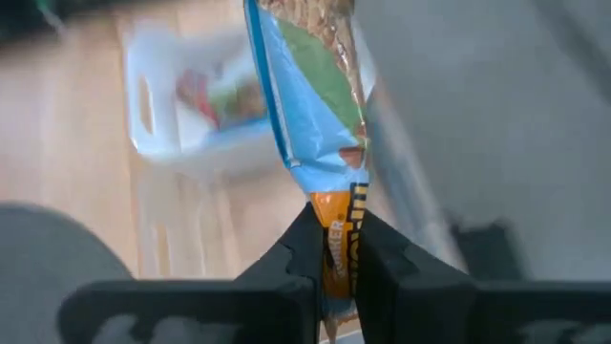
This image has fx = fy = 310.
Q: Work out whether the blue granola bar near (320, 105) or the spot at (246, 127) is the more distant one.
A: The spot at (246, 127)
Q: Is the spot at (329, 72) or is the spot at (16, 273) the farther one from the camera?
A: The spot at (16, 273)
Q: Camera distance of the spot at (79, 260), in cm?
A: Roughly 28.9 cm
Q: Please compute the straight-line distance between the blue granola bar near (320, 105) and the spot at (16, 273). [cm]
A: Roughly 35.9 cm
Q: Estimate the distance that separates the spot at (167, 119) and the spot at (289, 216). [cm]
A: Roughly 15.3 cm
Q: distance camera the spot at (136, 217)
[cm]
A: Roughly 30.5 cm
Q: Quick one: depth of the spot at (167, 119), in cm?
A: Roughly 30.1 cm
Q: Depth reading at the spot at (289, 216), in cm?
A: Roughly 29.5 cm
